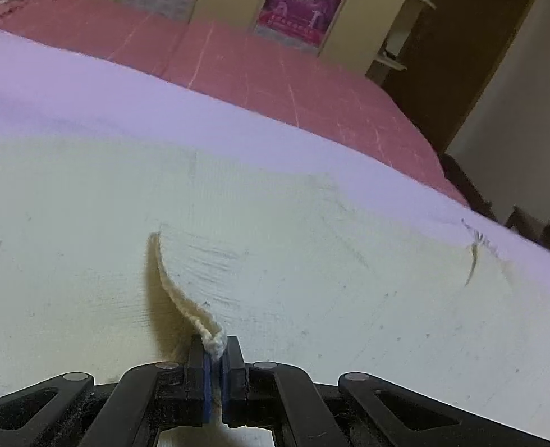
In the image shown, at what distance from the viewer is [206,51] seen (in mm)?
1197

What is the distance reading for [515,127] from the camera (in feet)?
8.99

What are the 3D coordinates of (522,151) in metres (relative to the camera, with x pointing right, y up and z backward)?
(1.825, 0.534, -2.649)

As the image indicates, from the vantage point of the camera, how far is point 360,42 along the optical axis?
2230 millimetres

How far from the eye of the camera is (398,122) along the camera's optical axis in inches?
59.34

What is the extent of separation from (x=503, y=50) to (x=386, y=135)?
2387 millimetres

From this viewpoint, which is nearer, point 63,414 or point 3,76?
point 63,414

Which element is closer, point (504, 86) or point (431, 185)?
point (431, 185)

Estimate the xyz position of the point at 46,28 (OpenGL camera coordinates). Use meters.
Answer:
(-0.663, 0.606, -1.027)

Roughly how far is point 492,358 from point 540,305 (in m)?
0.11

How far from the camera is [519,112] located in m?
2.72

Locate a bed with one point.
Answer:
(113,104)

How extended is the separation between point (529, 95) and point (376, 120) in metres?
2.12

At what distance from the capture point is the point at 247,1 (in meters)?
2.01

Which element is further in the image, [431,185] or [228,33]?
[228,33]

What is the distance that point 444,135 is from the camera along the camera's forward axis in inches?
127.38

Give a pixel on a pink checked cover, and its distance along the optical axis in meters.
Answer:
[242, 64], 1.223 meters

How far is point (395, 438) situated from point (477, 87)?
353.4 centimetres

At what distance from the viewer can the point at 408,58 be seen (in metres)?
2.77
